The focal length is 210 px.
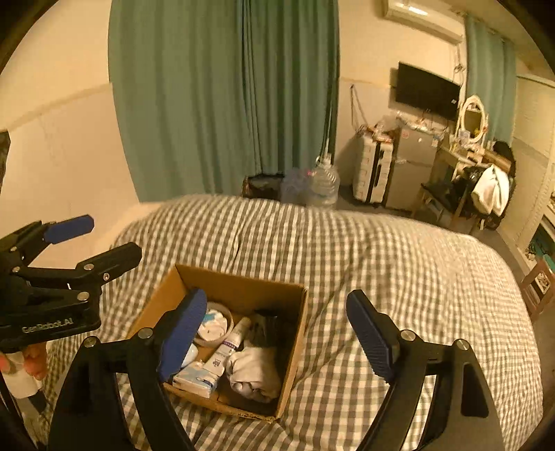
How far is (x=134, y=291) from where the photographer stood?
336 millimetres

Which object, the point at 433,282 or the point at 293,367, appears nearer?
the point at 293,367

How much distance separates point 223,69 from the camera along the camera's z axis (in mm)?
1343

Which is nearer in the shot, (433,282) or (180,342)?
(180,342)

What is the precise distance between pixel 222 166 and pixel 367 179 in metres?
1.25

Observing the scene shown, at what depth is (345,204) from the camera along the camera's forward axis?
1902 mm

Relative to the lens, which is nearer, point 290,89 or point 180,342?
point 180,342

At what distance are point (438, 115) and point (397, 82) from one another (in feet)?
1.82

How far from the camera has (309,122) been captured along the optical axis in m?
1.99

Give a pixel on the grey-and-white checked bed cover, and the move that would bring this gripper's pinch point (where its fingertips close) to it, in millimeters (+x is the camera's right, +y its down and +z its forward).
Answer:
(399, 277), offset (216, 43, 203)

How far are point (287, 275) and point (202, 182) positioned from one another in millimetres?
1236

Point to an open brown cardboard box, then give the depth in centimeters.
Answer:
(239, 287), 31.7 centimeters

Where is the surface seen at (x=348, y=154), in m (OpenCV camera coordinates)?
(0.739, -0.809, 2.034)

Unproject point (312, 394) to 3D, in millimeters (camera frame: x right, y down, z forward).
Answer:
(48, 220, 226)

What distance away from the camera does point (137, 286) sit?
13.59 inches

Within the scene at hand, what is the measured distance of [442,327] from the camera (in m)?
0.29

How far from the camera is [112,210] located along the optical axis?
26.06 inches

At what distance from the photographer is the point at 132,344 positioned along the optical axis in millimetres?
67

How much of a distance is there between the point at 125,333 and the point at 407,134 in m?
2.05
